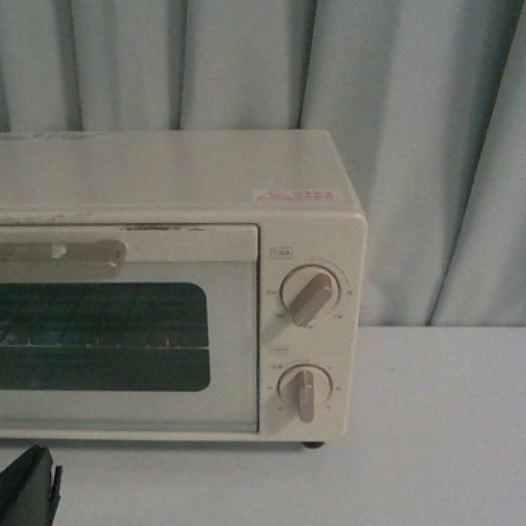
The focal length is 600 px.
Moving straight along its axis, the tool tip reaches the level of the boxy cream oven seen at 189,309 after 27cm.
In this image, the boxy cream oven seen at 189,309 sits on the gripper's left.
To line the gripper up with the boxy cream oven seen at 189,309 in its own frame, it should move 3cm to the left and 12cm down.
